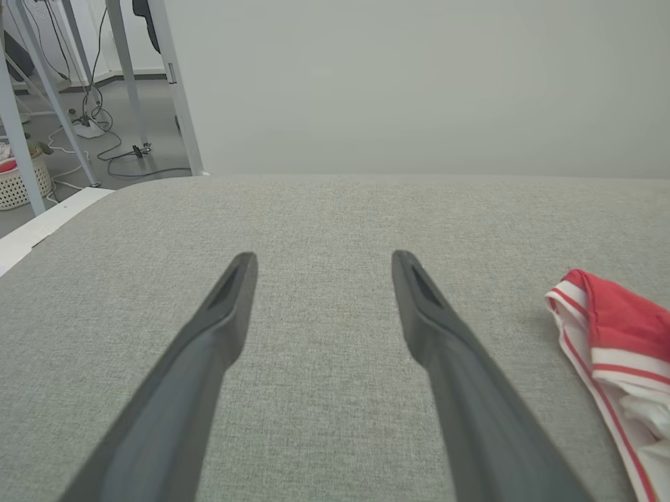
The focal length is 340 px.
Estimate the distance from the camera to the garment at (631, 335). In mm, please. Roughly is fine.
192 millimeters.
Where along the depth axis is pixel (612, 262), counting from the camera, in mm? Roughly is fine.
277 millimeters.
How far is pixel (549, 39) from where the picture was taken, in mm? Roughly is fine.
506 millimeters.
What distance is the woven basket at (7, 184) from the camera at, in mm? Roughly is fine.
1041 millimeters.
